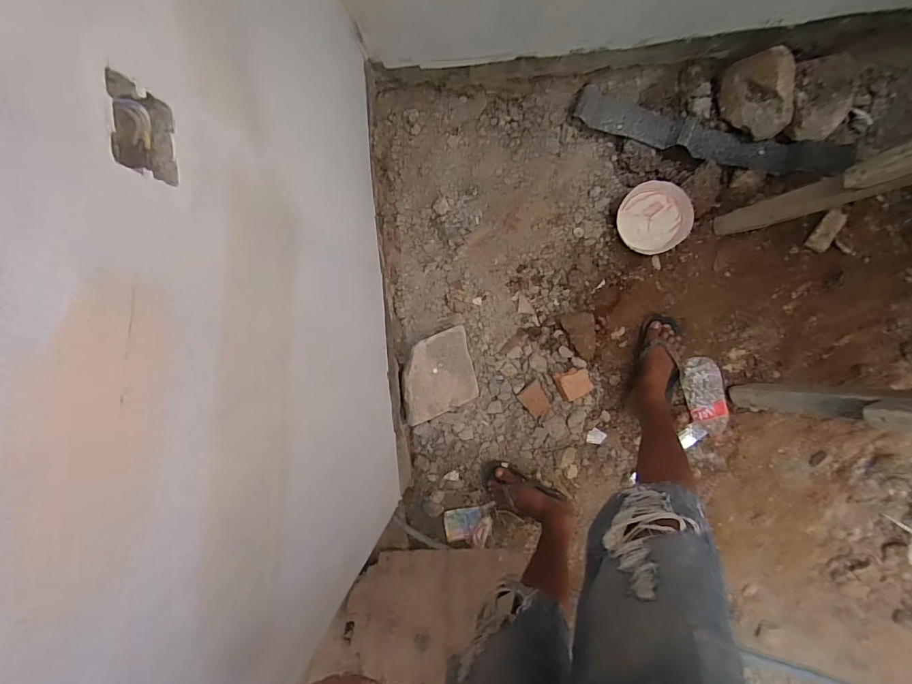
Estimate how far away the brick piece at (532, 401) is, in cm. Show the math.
Edges: (526, 386), (545, 414)
Actual size ≈ 9.2 cm
Size in the image = √((545 - 526)² + (414 - 386)²) = 34 px
Focal length ≈ 440 px
Distance from the camera = focal length × actual size / size in the image = 440 × 9.2 / 34 = 119.1 cm
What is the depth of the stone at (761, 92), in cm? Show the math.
Edges: (768, 48), (768, 139)
Actual size ≈ 22.0 cm
Size in the image = 139 - 48 = 91 px
Distance from the camera = focal length × actual size / size in the image = 440 × 22.0 / 91 = 106.4 cm
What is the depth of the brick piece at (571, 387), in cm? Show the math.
Edges: (558, 390), (590, 378)
Actual size ≈ 9.1 cm
Size in the image = √((590 - 558)² + (390 - 378)²) = 34 px
Distance from the camera = focal length × actual size / size in the image = 440 × 9.1 / 34 = 117.8 cm
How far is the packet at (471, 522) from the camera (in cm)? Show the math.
Edges: (443, 523), (492, 523)
Actual size ≈ 13.9 cm
Size in the image = 492 - 443 = 49 px
Distance from the camera = focal length × actual size / size in the image = 440 × 13.9 / 49 = 124.8 cm
